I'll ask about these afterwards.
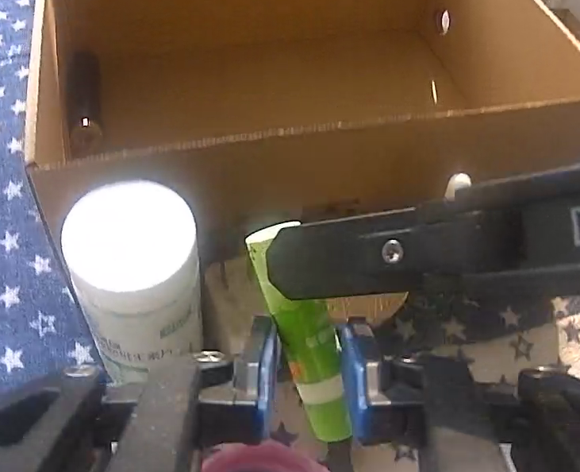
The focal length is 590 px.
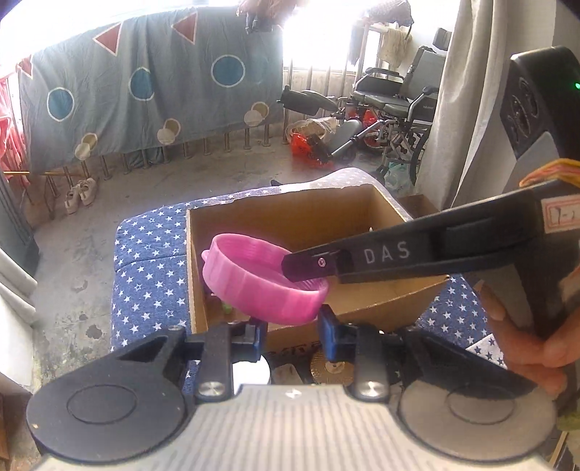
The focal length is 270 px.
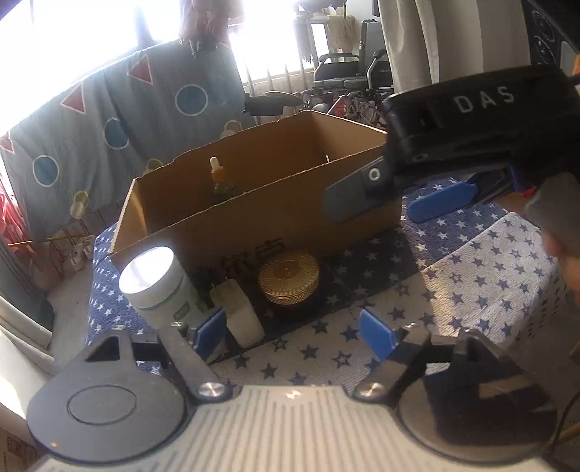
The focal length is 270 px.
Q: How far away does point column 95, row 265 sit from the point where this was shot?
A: 42.9 cm.
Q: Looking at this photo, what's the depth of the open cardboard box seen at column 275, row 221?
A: 25.3 cm.
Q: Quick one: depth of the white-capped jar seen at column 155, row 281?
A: 18.0 cm.
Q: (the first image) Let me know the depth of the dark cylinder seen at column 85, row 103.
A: 38.0 cm.
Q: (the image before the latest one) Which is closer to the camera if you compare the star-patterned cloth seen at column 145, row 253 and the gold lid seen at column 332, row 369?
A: The gold lid.
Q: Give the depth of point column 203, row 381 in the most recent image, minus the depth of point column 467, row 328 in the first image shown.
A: -28.1 cm.
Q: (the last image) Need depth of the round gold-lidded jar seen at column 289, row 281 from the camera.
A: 23.8 cm.
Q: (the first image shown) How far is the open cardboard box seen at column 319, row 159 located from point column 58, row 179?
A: 11.9 cm.
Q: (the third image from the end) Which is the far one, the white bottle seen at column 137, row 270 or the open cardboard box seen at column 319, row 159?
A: The open cardboard box.
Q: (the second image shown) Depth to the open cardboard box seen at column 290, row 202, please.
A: 42.8 cm.
